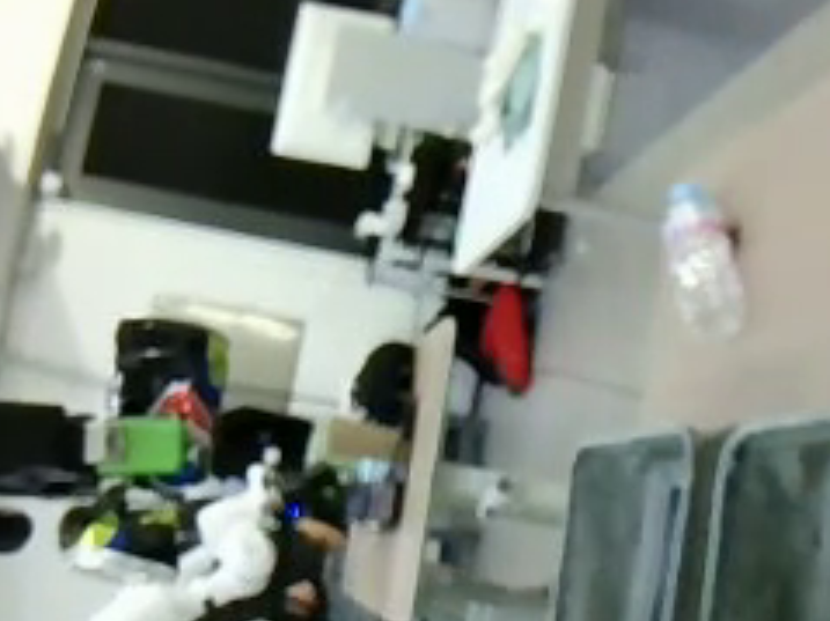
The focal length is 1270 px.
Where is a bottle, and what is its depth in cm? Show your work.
Pixel: (696, 234)
Endpoints: (686, 184), (716, 337)
Size in pixels = √((716 - 686)² + (337 - 184)²) = 156 px
Real size ≈ 13.3 cm
Distance from the camera = focal length · real size / size in pixels = 1270 · 13.3 / 156 = 108.3 cm
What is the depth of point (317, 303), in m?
5.751
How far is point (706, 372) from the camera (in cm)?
106.8
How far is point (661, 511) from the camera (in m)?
1.086
